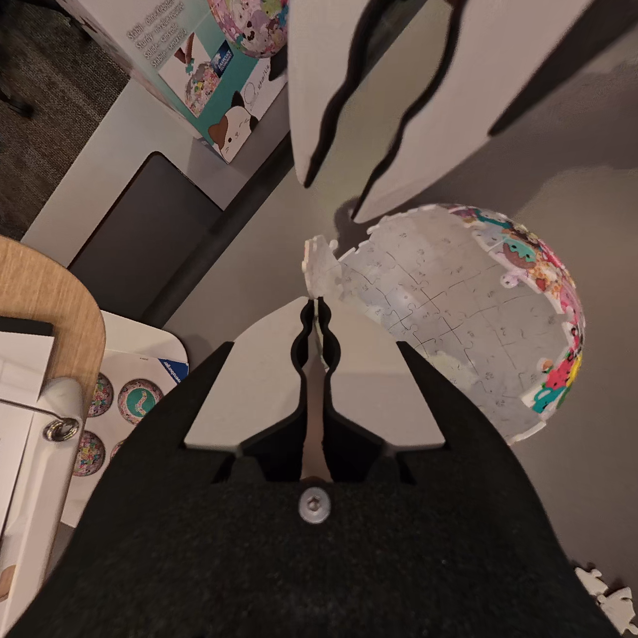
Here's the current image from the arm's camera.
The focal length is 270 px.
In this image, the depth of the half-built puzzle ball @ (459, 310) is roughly 105mm.
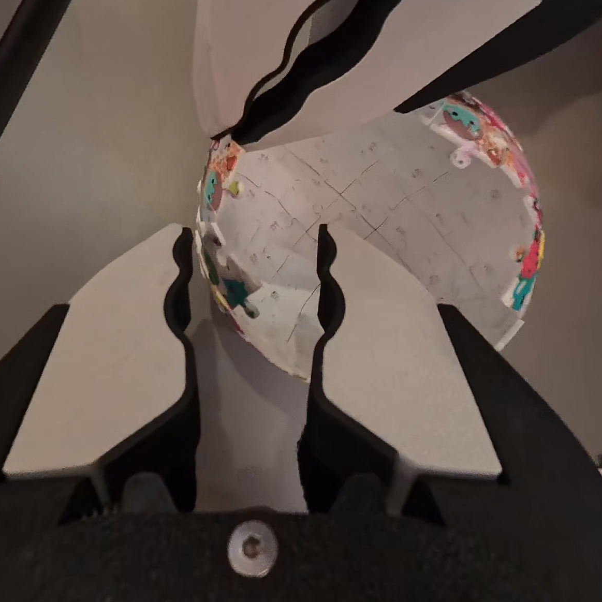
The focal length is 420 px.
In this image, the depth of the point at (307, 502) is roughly 236mm.
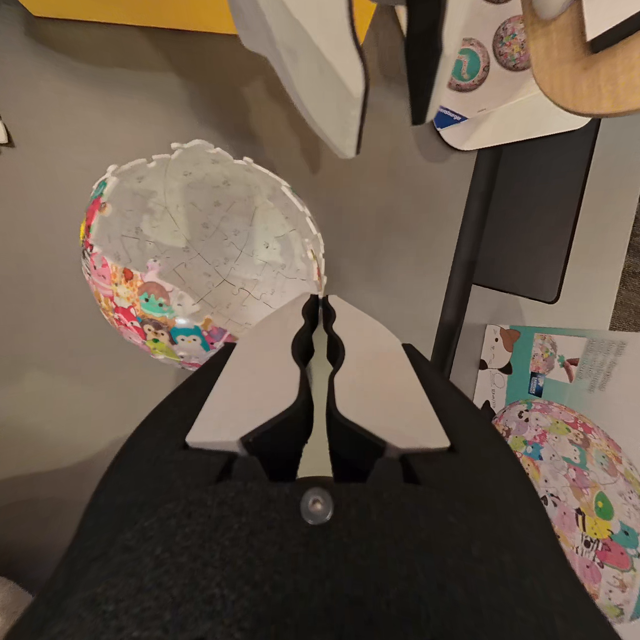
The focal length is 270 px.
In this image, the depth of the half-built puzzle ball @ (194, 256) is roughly 156mm.
